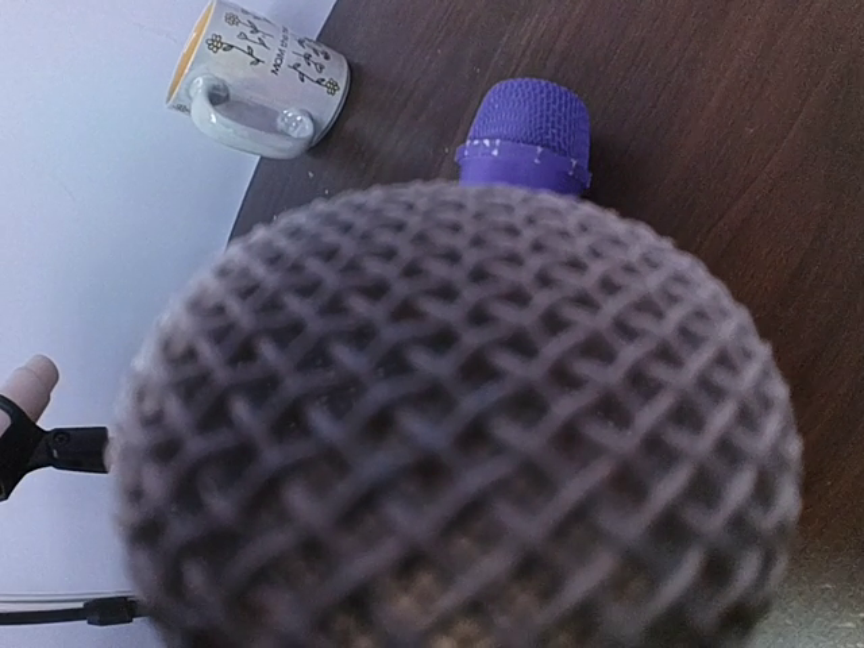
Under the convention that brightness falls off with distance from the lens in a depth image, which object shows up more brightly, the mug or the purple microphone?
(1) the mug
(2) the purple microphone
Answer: (2) the purple microphone
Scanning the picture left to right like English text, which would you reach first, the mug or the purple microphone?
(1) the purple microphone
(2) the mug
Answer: (2) the mug
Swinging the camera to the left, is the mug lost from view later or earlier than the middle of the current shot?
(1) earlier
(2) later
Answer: (2) later
